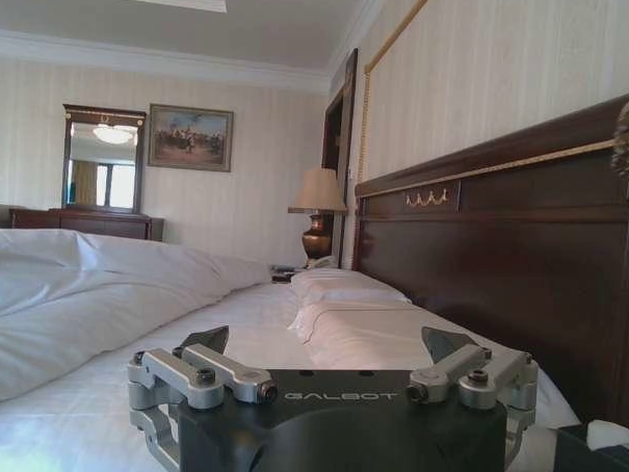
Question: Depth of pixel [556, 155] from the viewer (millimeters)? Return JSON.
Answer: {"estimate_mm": 900}

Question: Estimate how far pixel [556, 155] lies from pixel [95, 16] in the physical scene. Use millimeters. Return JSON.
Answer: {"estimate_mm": 3653}

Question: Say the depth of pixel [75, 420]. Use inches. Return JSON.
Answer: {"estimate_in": 25.6}

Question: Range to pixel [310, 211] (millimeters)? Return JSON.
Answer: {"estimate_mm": 2855}

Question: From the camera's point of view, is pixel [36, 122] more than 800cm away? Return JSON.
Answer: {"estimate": false}

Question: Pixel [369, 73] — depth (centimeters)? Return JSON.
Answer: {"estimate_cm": 264.2}

